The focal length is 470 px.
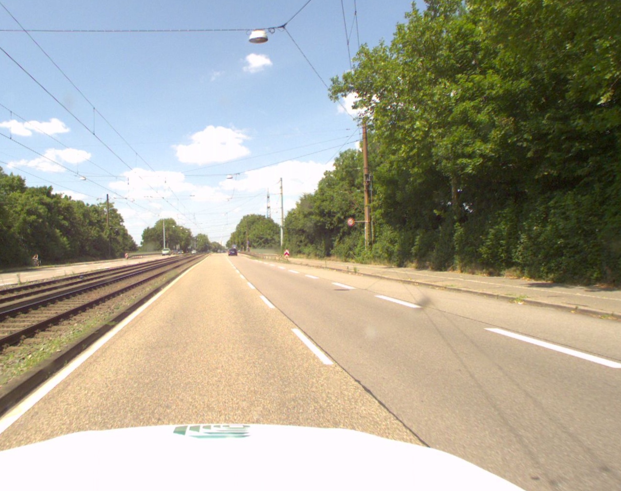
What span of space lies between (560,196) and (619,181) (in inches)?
83.7

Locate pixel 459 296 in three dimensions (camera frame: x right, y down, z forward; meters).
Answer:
(4.31, 1.56, 15.89)

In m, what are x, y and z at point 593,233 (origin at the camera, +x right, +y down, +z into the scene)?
(8.68, -0.38, 17.54)

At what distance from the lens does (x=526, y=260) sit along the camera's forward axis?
20.7m

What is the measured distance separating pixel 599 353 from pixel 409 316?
12.4ft

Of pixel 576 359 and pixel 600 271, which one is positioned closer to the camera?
pixel 576 359

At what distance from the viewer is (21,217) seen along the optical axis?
51.7 m

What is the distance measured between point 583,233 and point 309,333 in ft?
41.7

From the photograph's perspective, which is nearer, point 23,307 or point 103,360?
point 103,360

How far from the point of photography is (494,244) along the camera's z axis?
22.4 metres

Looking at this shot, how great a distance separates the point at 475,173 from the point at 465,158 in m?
1.23

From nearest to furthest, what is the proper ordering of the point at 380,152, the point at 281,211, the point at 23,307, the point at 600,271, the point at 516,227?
the point at 23,307 → the point at 600,271 → the point at 516,227 → the point at 380,152 → the point at 281,211

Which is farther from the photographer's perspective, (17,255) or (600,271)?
(17,255)

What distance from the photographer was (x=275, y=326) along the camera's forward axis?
924 cm

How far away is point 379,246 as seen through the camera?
37.0m

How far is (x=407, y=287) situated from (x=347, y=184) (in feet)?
84.1

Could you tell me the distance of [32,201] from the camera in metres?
54.7

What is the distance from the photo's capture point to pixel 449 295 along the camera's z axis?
16.5m

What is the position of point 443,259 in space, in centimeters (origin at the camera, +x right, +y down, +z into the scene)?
(652, 74, 2685)

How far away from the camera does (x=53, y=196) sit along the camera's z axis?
6290 centimetres

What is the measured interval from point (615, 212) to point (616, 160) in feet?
6.49

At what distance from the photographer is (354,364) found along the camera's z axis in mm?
6398

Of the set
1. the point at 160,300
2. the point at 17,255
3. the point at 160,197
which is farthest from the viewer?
the point at 17,255
